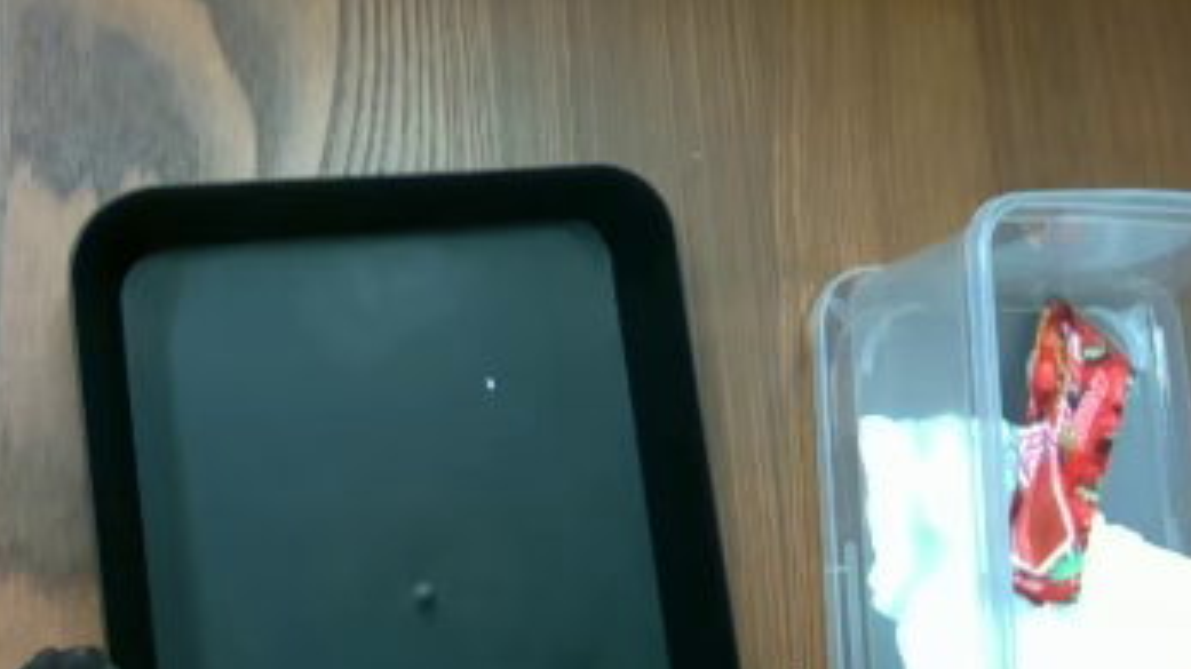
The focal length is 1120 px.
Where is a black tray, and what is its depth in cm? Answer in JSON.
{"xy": [410, 523], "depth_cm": 37.4}
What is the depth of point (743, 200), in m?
0.441
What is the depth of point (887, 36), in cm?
47.9
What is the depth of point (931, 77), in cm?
48.4
